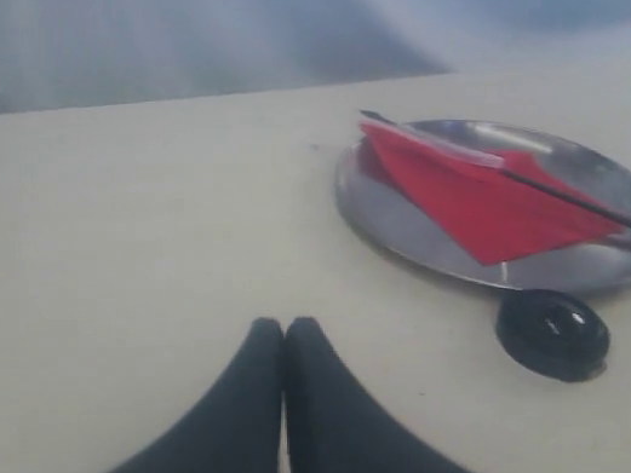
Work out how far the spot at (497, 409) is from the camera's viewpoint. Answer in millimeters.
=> About 343 mm.
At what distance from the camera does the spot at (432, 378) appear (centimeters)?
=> About 35.8 cm.
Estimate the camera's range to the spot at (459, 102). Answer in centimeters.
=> About 71.9 cm.
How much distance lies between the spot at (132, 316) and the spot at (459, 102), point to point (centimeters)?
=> About 49.1 cm.
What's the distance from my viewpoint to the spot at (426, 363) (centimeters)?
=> About 36.7 cm.
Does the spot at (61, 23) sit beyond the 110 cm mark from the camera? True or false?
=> False.
